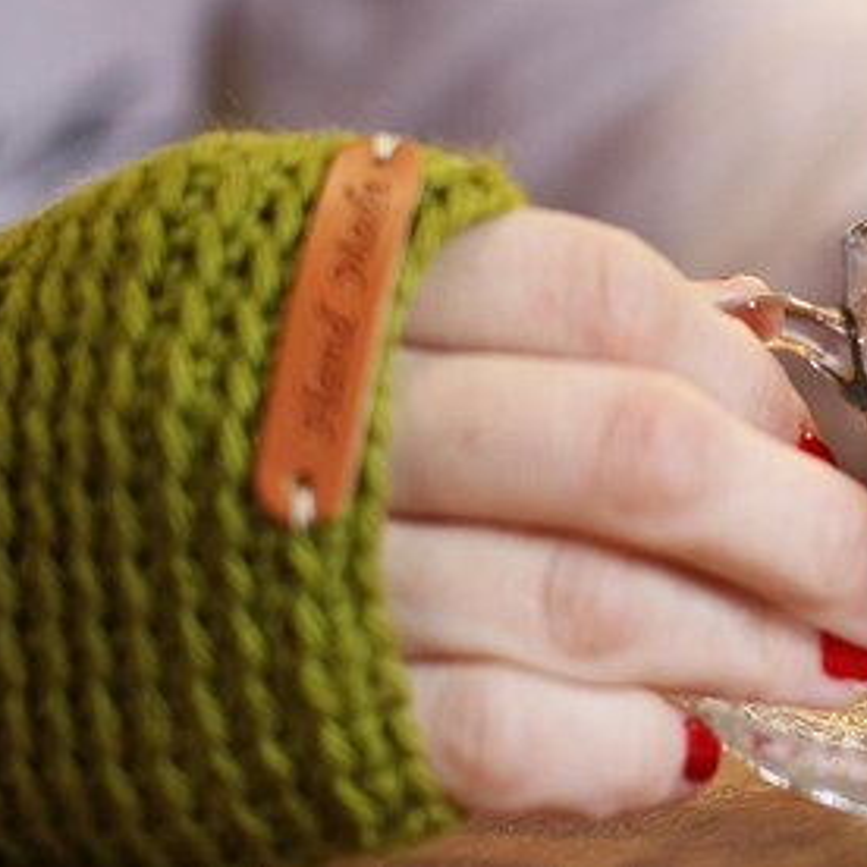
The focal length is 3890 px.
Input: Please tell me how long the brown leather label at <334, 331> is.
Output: 4.7 cm
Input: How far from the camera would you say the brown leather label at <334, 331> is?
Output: 46.5 cm
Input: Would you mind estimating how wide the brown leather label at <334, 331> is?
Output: 1.2 cm
